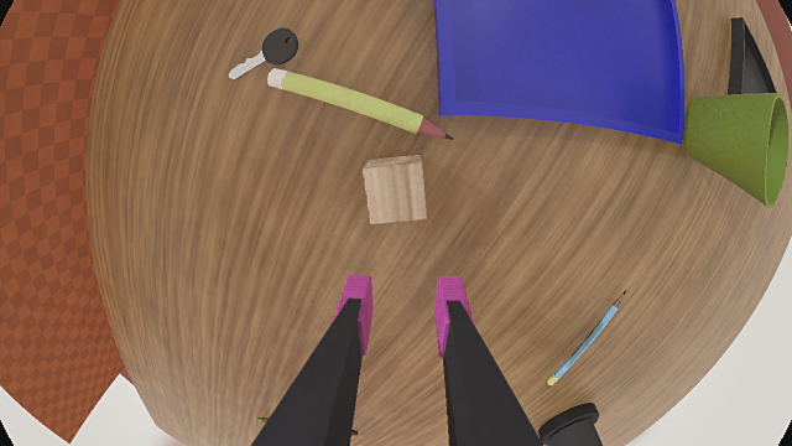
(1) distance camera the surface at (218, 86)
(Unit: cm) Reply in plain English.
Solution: The picture puts the surface at (218, 86) at a depth of 12.7 cm.
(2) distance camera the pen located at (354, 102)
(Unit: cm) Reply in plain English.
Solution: The picture puts the pen located at (354, 102) at a depth of 12.3 cm.
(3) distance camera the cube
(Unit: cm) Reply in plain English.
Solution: The picture puts the cube at a depth of 12.2 cm.
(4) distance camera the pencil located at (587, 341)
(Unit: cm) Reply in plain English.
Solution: The picture puts the pencil located at (587, 341) at a depth of 18.8 cm.
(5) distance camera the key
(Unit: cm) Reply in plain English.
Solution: The picture puts the key at a depth of 11.8 cm.
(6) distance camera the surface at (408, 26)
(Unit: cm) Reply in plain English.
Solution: The picture puts the surface at (408, 26) at a depth of 11.6 cm.
